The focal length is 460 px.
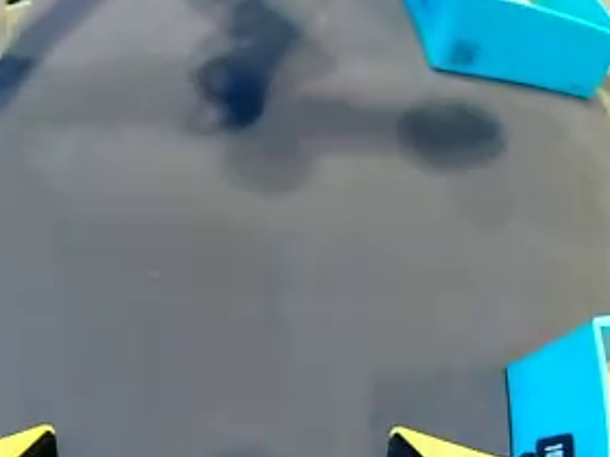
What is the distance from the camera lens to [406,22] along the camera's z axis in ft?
2.173

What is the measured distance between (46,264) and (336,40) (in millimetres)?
481

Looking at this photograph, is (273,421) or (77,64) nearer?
(273,421)

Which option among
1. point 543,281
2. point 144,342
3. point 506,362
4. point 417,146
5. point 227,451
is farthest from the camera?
point 417,146

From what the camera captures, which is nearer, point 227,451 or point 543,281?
point 227,451

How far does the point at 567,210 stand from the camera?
0.518m

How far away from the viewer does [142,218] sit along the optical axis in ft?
1.465

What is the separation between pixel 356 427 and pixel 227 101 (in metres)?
0.391

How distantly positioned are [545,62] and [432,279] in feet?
1.308

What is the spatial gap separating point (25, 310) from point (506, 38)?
0.672 metres

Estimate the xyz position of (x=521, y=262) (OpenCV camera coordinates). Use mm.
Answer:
(244, 32, 472)

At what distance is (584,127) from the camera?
60.5cm

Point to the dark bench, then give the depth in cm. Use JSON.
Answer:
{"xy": [216, 236], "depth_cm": 44.6}

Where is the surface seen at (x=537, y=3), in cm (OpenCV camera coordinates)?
(47.4, -44.6, 74.6)

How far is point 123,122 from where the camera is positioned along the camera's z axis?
1.665 feet

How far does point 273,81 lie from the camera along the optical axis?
1.839ft

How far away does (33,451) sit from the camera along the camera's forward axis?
0.275 ft

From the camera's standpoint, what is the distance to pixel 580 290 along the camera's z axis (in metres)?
0.465
